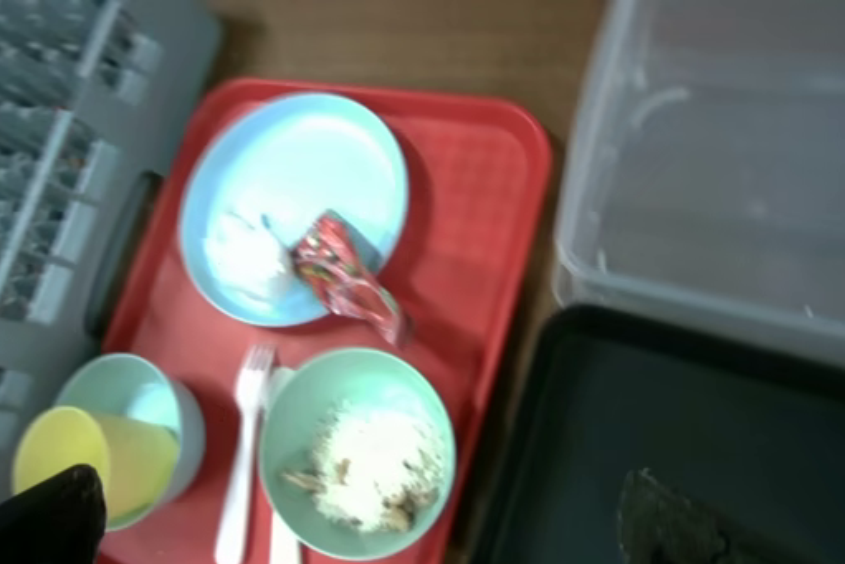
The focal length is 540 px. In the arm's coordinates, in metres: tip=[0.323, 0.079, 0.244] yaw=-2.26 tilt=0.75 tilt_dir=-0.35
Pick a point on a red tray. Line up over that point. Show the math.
Red tray: pixel (470, 138)
Going straight down, the gripper lands at: (484, 459)
Offset right in the image ~ 0.003 m
Offset up in the image ~ 0.220 m
Image right, in the arm's axes = (cos(yaw), sin(yaw)) = (cos(-2.26), sin(-2.26)) = (-0.636, -0.772)
Image up, in the arm's axes = (-sin(yaw), cos(yaw)) = (0.772, -0.636)
Move = offset right * image right + offset up * image up = 0.003 * (-0.636, -0.772) + 0.220 * (0.772, -0.636) = (0.168, -0.142) m
Goal = tip + move = (0.323, 0.079) + (0.168, -0.142) = (0.491, -0.063) m
Distance to move = sqrt(0.168**2 + (-0.142)**2) = 0.220 m
Lined up already (within 0.02 m)? 0.220 >= 0.02, so no
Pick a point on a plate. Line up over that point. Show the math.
Plate: pixel (305, 159)
Going straight down, the gripper lands at: (484, 459)
Offset right in the image ~ -0.125 m
Offset up in the image ~ 0.224 m
Image right, in the arm's axes = (cos(yaw), sin(yaw)) = (cos(-2.26), sin(-2.26)) = (-0.636, -0.772)
Image up, in the arm's axes = (-sin(yaw), cos(yaw)) = (0.772, -0.636)
Move = offset right * image right + offset up * image up = -0.125 * (-0.636, -0.772) + 0.224 * (0.772, -0.636) = (0.252, -0.046) m
Goal = tip + move = (0.323, 0.079) + (0.252, -0.046) = (0.575, 0.033) m
Distance to move = sqrt(0.252**2 + (-0.046)**2) = 0.256 m
Lined up already (within 0.02 m)? 0.256 >= 0.02, so no
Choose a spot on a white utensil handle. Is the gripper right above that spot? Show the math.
White utensil handle: pixel (238, 493)
Going straight down, the gripper lands at: (484, 459)
Offset right in the image ~ -0.167 m
Offset up in the image ~ -0.025 m
Image right, in the arm's axes = (cos(yaw), sin(yaw)) = (cos(-2.26), sin(-2.26)) = (-0.636, -0.772)
Image up, in the arm's axes = (-sin(yaw), cos(yaw)) = (0.772, -0.636)
Move = offset right * image right + offset up * image up = -0.167 * (-0.636, -0.772) + (-0.025) * (0.772, -0.636) = (0.087, 0.145) m
Goal = tip + move = (0.323, 0.079) + (0.087, 0.145) = (0.410, 0.224) m
Distance to move = sqrt(0.087**2 + 0.145**2) = 0.169 m
Lined up (within 0.02 m)? 0.169 >= 0.02, so no
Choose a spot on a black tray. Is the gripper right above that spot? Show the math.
Black tray: pixel (756, 427)
Going straight down, the gripper lands at: (484, 459)
Offset right in the image ~ 0.146 m
Offset up in the image ~ 0.018 m
Image right, in the arm's axes = (cos(yaw), sin(yaw)) = (cos(-2.26), sin(-2.26)) = (-0.636, -0.772)
Image up, in the arm's axes = (-sin(yaw), cos(yaw)) = (0.772, -0.636)
Move = offset right * image right + offset up * image up = 0.146 * (-0.636, -0.772) + 0.018 * (0.772, -0.636) = (-0.079, -0.124) m
Goal = tip + move = (0.323, 0.079) + (-0.079, -0.124) = (0.244, -0.045) m
Distance to move = sqrt((-0.079)**2 + (-0.124)**2) = 0.147 m
Lined up (within 0.02 m)? 0.147 >= 0.02, so no
